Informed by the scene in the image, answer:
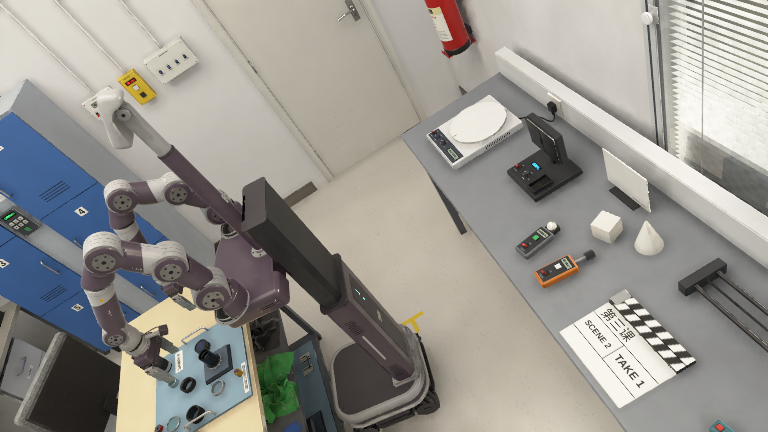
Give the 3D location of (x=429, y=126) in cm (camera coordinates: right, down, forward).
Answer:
(21.6, -42.5, 236.0)

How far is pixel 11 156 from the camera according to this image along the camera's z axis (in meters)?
2.545

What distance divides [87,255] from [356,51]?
2.433m

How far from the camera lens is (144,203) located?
1.588 meters

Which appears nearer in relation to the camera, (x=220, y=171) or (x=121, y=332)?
(x=121, y=332)

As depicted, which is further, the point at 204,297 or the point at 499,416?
the point at 499,416

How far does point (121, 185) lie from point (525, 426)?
1814 mm

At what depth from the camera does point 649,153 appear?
157.5 centimetres

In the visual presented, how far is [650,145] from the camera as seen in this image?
1592 millimetres

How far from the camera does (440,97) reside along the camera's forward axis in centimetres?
370.4

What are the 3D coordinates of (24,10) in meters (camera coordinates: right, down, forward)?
(-1.852, -1.059, 2.562)

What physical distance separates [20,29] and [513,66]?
252.7 centimetres

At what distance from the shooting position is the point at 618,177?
5.358ft

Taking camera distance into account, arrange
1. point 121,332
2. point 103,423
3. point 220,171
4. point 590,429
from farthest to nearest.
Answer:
1. point 220,171
2. point 103,423
3. point 590,429
4. point 121,332

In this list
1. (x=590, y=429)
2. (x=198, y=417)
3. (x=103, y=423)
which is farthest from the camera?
(x=103, y=423)

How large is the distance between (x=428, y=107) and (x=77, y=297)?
8.865 ft

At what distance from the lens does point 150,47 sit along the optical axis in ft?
9.376

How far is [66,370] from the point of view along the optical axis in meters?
2.263

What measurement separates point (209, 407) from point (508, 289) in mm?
1508

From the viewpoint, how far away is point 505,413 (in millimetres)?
2176

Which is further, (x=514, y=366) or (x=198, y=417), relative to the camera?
(x=514, y=366)

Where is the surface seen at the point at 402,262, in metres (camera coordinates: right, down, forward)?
(0.111, 0.279, 2.981)

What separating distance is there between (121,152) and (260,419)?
86.81 inches
